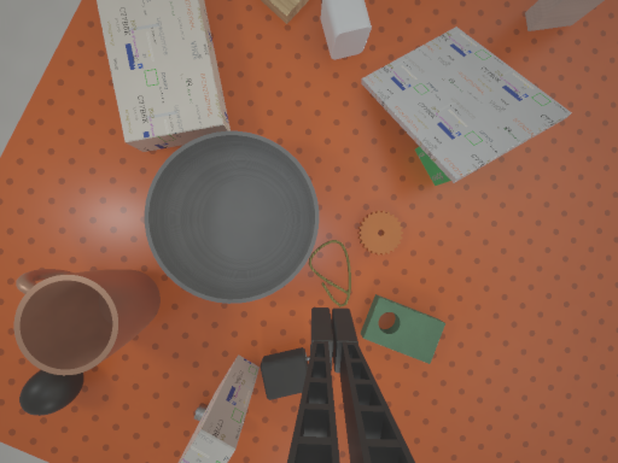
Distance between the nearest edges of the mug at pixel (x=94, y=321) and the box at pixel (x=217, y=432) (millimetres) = 91
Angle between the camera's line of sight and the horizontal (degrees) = 88
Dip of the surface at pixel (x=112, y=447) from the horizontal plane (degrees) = 0
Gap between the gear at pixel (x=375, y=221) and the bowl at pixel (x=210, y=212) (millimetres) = 53
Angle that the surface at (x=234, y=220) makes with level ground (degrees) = 0
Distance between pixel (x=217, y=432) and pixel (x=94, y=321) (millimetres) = 178
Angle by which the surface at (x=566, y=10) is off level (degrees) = 90
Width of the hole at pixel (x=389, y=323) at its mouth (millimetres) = 23
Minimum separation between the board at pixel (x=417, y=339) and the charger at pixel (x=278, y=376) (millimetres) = 48
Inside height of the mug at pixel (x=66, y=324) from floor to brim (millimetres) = 66
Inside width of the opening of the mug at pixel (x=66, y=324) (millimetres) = 70
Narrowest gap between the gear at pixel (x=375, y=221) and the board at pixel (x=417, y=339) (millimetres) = 44
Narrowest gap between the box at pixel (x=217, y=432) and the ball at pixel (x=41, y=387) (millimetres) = 127
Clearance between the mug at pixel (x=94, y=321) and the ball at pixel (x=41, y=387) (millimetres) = 38
